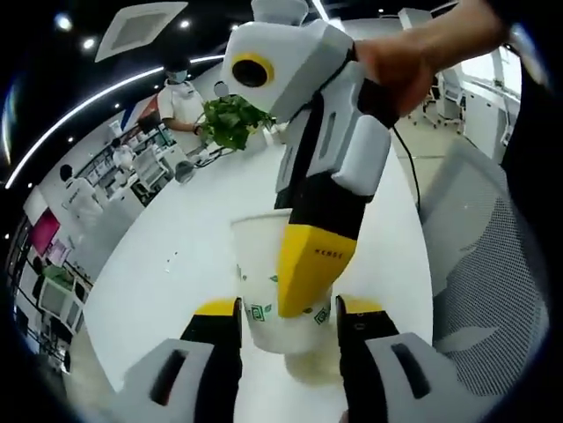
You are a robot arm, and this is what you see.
Let me know whether the leafy green plant located at (x=233, y=120) is farther from the camera than 30 cm.
yes

Estimate the distance that separates the point at (x=433, y=134) and the white paper cup located at (x=260, y=264).
The distance is about 307.4 cm.

Checking: how far is the white table located at (x=168, y=264) from my camera right now?
Roughly 42.9 cm from the viewpoint.

Quick sanity check: the white paper cup located at (x=260, y=264) more than 5 cm out from the camera?
yes

what is distance of the point at (x=213, y=207) to the camera
It's roughly 56.3 cm from the lens.

From where the camera sits, does the point at (x=433, y=134) lie nearer than the point at (x=283, y=317)?
no

